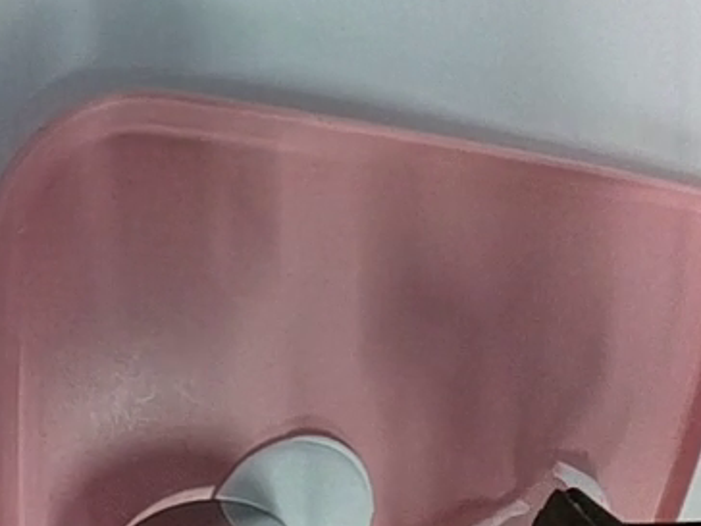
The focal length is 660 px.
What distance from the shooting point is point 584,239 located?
221mm

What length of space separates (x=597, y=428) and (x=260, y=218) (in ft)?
0.57

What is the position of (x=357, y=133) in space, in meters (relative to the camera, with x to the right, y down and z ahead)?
(0.002, -0.033, 0.166)

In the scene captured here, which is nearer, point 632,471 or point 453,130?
point 453,130

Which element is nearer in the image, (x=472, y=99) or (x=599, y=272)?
(x=472, y=99)

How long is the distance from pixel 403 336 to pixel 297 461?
46 mm

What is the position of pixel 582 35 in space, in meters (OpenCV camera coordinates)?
(0.081, -0.075, 0.206)

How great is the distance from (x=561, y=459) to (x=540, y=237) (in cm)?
9.4

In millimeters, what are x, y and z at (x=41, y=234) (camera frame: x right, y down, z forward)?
(-67, -5, 132)

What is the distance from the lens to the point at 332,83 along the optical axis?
0.531ft

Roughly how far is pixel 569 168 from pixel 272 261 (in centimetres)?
10.8

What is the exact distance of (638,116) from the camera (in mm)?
229

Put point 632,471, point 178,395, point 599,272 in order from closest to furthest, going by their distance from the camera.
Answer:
point 178,395
point 599,272
point 632,471

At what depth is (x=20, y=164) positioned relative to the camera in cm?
12.7

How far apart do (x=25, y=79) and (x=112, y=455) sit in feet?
0.30

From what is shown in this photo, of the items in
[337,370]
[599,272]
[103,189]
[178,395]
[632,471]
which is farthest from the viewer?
[632,471]

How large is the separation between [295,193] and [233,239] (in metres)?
0.02

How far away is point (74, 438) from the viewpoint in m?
0.14

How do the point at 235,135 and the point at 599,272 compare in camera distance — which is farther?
the point at 599,272

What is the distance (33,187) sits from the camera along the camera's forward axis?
0.13 meters

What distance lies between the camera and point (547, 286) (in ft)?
0.71

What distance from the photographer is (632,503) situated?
0.935 ft

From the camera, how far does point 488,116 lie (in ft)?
0.62
